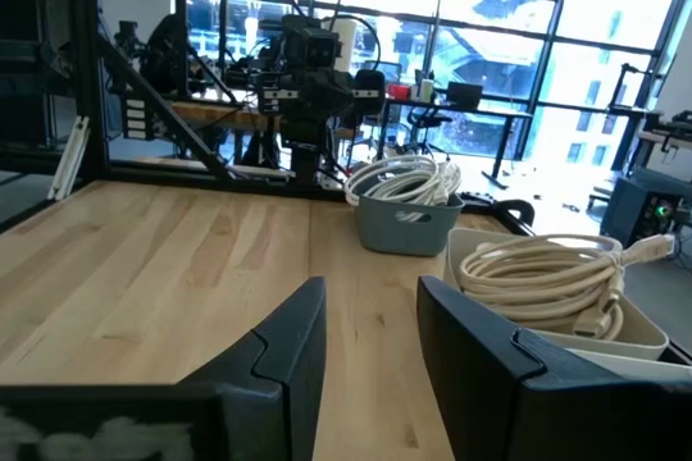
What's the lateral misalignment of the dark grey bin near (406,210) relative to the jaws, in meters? Maybe 0.074 m to the right.
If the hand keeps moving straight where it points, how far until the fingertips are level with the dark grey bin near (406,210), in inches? 16.6 in in the pointing direction.
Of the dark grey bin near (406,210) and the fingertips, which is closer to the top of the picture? The dark grey bin near (406,210) is nearer the top of the picture than the fingertips.
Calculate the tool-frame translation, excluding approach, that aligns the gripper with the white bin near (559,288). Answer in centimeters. It's 15.9 cm to the right and 10.0 cm down.
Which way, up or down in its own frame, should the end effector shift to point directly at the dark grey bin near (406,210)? The gripper should go down.
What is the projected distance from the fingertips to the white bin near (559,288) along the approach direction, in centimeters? 19.0 cm more.
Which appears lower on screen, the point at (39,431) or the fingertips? The point at (39,431) is lower in the camera image.
